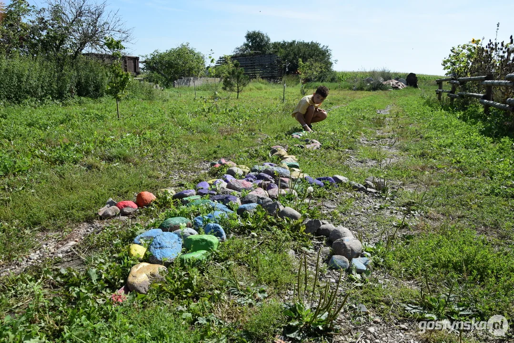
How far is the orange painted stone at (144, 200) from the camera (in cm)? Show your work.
Endpoints: (136, 198), (155, 198)
Real span ~ 20.4 cm
Span in the image = 155 - 136 = 19 px
Focal length ~ 360 px
Distance from the camera = focal length * real span / span in the image = 360 * 20.4 / 19 = 386.5 cm
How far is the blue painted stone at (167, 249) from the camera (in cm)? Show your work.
Endpoints: (148, 248), (181, 248)
Real span ~ 24.5 cm
Span in the image = 181 - 148 = 33 px
Distance from the camera = focal length * real span / span in the image = 360 * 24.5 / 33 = 267.3 cm
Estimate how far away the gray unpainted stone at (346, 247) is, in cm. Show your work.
Endpoints: (331, 247), (362, 247)
Real span ~ 24.2 cm
Span in the image = 362 - 331 = 31 px
Distance from the camera = focal length * real span / span in the image = 360 * 24.2 / 31 = 281.0 cm
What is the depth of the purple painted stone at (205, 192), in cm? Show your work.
Endpoints: (196, 192), (216, 192)
Real span ~ 22.0 cm
Span in the image = 216 - 196 = 20 px
Distance from the camera = focal length * real span / span in the image = 360 * 22.0 / 20 = 396.0 cm
